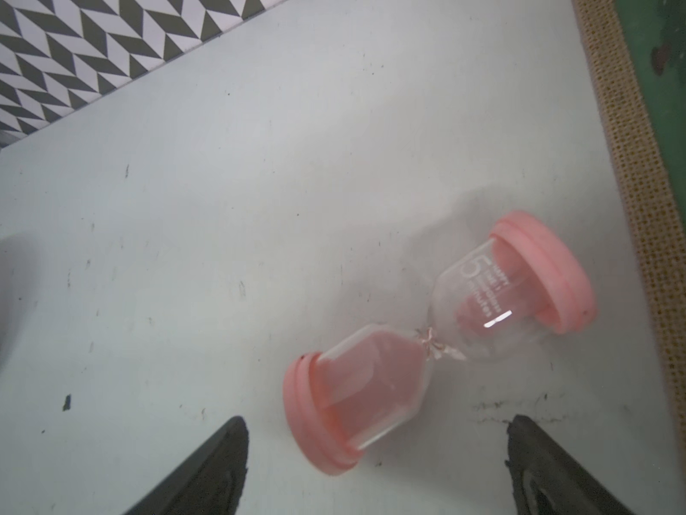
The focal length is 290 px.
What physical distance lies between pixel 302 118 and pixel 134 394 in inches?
7.70

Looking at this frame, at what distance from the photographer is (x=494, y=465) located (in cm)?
10.5

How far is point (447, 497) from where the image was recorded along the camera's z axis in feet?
0.353

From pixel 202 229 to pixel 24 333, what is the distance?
0.603 feet

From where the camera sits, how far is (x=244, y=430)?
0.299 ft

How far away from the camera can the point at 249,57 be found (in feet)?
0.805

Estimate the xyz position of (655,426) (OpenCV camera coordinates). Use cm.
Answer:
(10.5, 5.3, 9.3)

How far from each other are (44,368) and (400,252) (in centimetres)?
27.4

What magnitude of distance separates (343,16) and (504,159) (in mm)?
160

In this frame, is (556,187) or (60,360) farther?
(60,360)

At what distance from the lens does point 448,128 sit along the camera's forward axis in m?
0.153

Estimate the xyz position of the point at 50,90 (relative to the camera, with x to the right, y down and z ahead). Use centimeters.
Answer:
(-31.4, -16.6, 32.1)

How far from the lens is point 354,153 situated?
0.171m

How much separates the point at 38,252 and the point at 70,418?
0.521ft

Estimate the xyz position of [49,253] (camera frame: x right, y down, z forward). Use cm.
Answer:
(-26.0, -0.3, 26.3)

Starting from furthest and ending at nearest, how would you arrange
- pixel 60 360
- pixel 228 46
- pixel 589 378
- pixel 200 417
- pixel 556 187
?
pixel 228 46 → pixel 60 360 → pixel 200 417 → pixel 556 187 → pixel 589 378

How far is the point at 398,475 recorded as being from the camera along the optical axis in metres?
0.116

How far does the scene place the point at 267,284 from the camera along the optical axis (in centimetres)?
16.6

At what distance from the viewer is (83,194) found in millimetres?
275

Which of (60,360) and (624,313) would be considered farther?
(60,360)

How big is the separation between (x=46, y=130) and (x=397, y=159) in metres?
0.434

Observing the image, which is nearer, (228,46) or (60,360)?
(60,360)

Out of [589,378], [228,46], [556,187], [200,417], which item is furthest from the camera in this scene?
[228,46]
